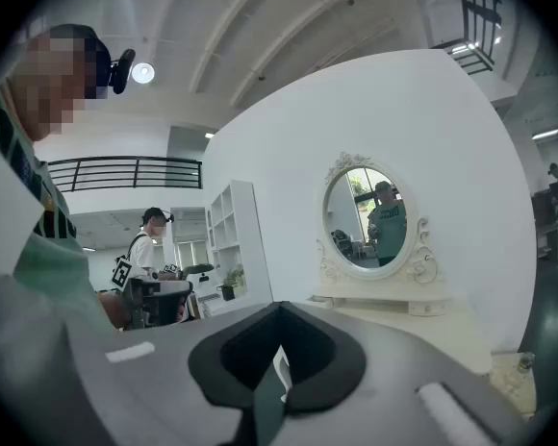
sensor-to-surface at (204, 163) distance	11ft
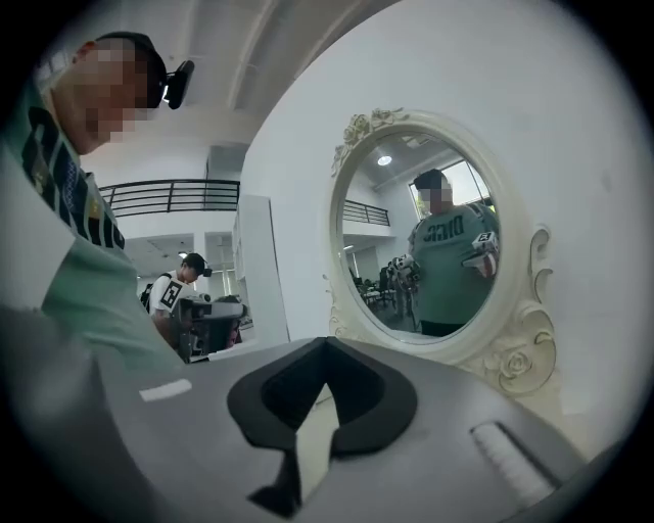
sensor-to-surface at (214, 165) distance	11ft
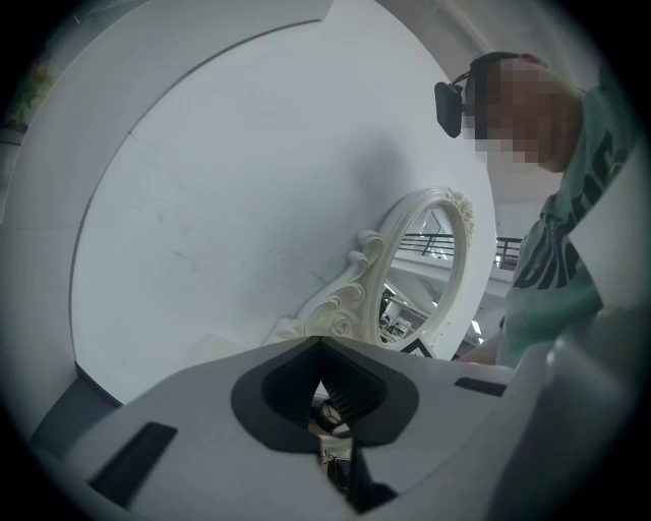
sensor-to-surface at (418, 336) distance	2ft
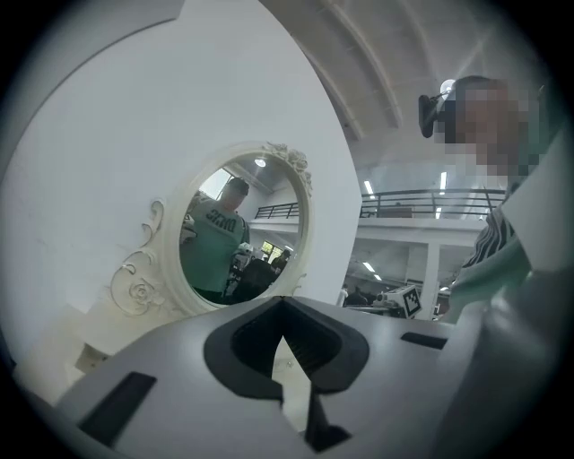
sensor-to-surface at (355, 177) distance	4ft
